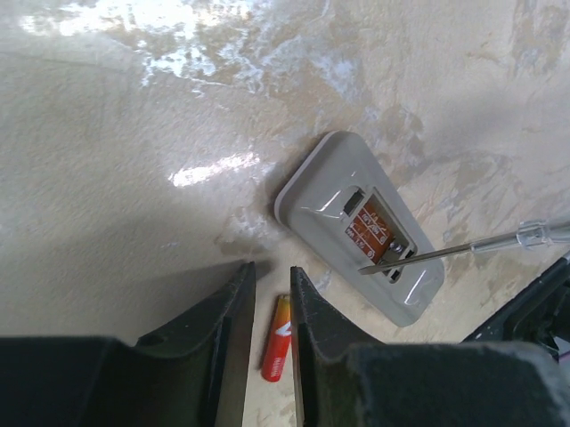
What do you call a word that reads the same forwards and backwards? It is called a palindrome.
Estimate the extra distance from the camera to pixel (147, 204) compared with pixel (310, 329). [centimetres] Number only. 4
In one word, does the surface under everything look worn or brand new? Worn
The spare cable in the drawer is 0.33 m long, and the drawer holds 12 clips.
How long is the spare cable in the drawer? The spare cable is 0.33 m long.
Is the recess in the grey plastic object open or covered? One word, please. Open
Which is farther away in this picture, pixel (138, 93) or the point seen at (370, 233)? point seen at (370, 233)
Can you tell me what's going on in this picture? A thin metal tool with a clear handle pokes into the recess of a grey plastic object, while black gripper fingers hover near a small red-orange cylinder on a worn, shiny surface.
